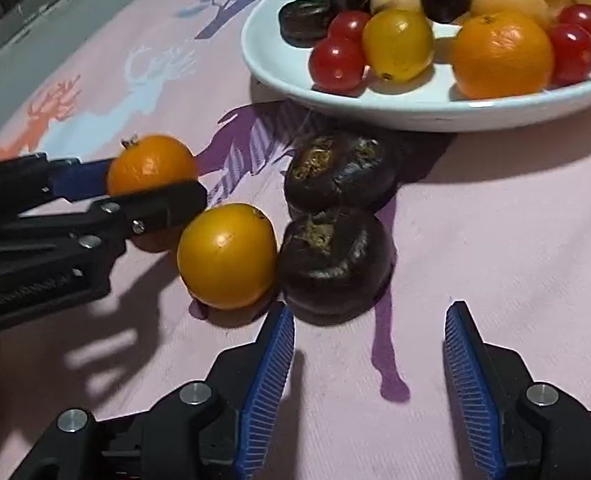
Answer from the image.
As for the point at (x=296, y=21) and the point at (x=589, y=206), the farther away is the point at (x=296, y=21).
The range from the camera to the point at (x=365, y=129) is 17.2 cm.
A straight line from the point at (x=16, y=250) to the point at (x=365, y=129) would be 14.1 cm long.
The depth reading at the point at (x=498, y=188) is 15.9 cm.
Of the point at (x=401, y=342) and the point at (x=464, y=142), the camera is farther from the point at (x=464, y=142).
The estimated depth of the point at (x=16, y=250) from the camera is 11.5 cm.
